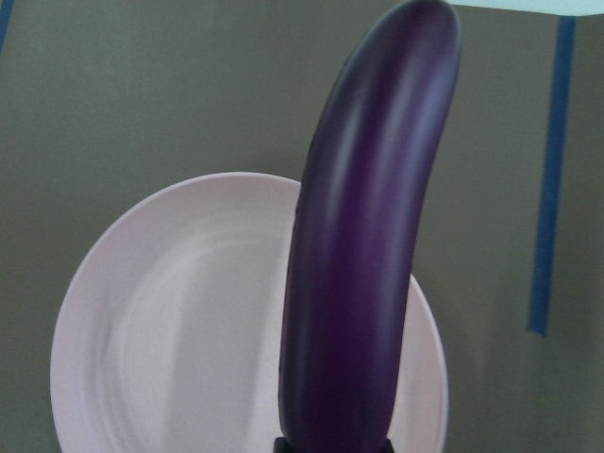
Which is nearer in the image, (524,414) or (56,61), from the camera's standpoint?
(524,414)

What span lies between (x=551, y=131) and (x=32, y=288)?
1.219 ft

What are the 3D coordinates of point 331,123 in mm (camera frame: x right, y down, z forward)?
(7, -24, 98)

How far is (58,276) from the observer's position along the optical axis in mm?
315

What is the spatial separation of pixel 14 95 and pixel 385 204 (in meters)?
0.364

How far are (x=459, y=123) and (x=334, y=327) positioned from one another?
0.232 metres

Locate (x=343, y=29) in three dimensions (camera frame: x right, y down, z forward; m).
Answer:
(0.029, -0.140, 0.309)

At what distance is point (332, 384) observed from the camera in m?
0.097

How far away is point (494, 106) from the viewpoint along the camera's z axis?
286 mm

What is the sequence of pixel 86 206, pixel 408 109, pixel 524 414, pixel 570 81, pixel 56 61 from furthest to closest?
pixel 56 61 → pixel 86 206 → pixel 570 81 → pixel 524 414 → pixel 408 109

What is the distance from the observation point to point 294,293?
100 millimetres

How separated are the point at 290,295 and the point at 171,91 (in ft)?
0.868

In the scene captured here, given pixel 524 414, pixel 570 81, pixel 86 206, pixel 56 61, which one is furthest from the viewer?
pixel 56 61

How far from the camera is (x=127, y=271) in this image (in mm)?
299

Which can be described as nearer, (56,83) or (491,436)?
(491,436)

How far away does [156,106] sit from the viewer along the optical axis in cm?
32.1

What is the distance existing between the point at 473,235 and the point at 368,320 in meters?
0.205

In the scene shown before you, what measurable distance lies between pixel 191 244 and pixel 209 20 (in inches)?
6.63

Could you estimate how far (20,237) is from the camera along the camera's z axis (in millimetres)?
325

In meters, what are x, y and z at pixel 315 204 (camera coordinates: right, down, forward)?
(0.003, -0.005, 0.097)

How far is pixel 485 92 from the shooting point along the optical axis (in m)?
0.287

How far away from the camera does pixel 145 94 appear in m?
0.324

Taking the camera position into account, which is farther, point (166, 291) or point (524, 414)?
point (166, 291)
